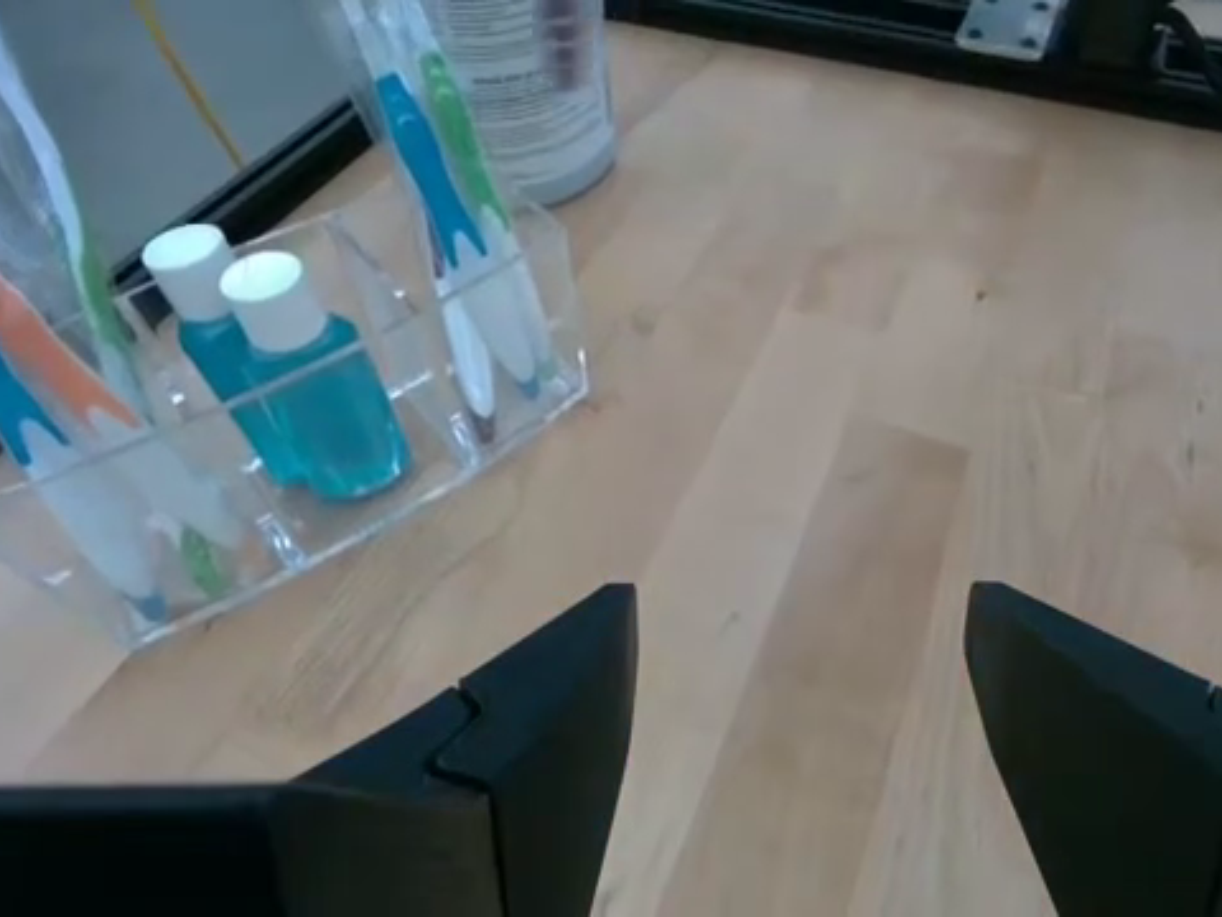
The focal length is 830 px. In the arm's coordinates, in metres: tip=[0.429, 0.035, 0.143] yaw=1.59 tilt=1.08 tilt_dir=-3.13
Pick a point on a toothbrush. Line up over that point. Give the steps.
Toothbrush: pixel (85, 497)
Where the gripper would land: (748, 901)
Gap right in the picture ≈ -0.176 m
Gap up in the picture ≈ 0.076 m
Picture right, in the arm's axes = (cos(yaw), sin(yaw)) = (cos(1.59), sin(1.59)) = (-0.019, 1.000)
Picture up, in the arm's axes = (-sin(yaw), cos(yaw)) = (-1.000, -0.019)
Move = gap right · picture right + gap up · picture up = -0.176 · (-0.019, 1.000) + 0.076 · (-1.000, -0.019) = (-0.073, -0.177) m
Target = tip + move = (0.429, 0.035) + (-0.073, -0.177) = (0.356, -0.142) m
Distance to move = √((-0.073)² + (-0.177)²) = 0.191 m
Lined up before moving (within 0.02 m)? 0.191 ≥ 0.02, so no
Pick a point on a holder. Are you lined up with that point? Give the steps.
Holder: pixel (215, 559)
Where the gripper would land: (748, 901)
Gap right in the picture ≈ -0.165 m
Gap up in the picture ≈ 0.088 m
Picture right, in the arm's axes = (cos(yaw), sin(yaw)) = (cos(1.59), sin(1.59)) = (-0.019, 1.000)
Picture up, in the arm's axes = (-sin(yaw), cos(yaw)) = (-1.000, -0.019)
Move = gap right · picture right + gap up · picture up = -0.165 · (-0.019, 1.000) + 0.088 · (-1.000, -0.019) = (-0.085, -0.167) m
Target = tip + move = (0.429, 0.035) + (-0.085, -0.167) = (0.344, -0.132) m
Distance to move = √((-0.085)² + (-0.167)²) = 0.187 m
Lined up (within 0.02 m)? 0.187 ≥ 0.02, so no
